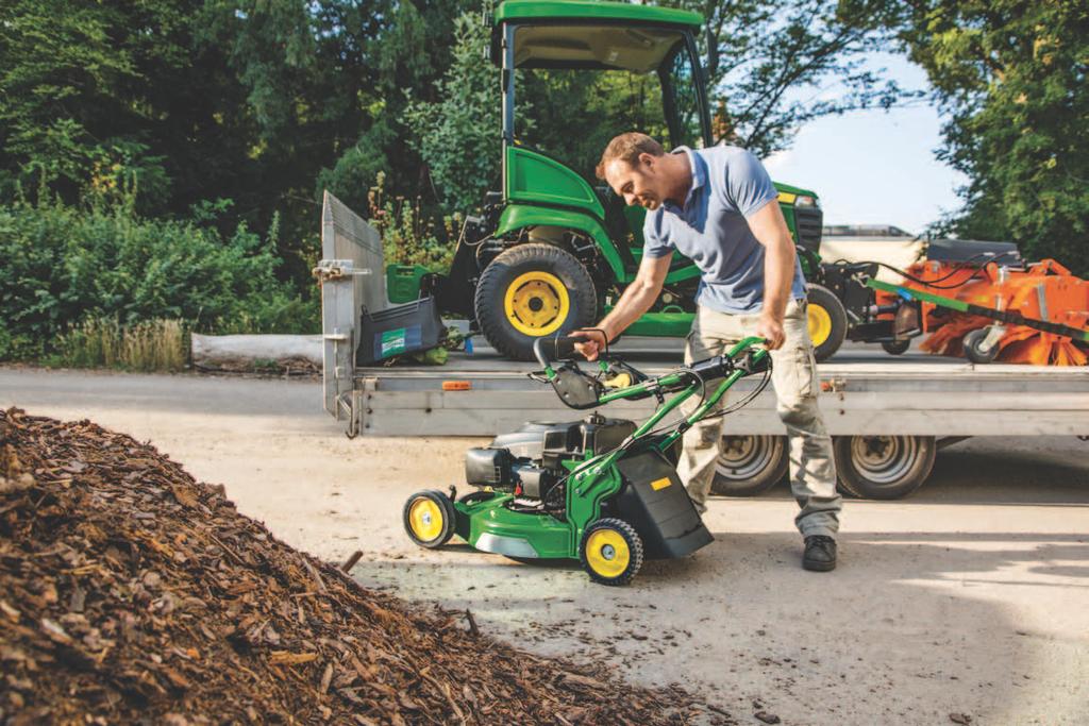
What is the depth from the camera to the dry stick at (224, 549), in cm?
260.7
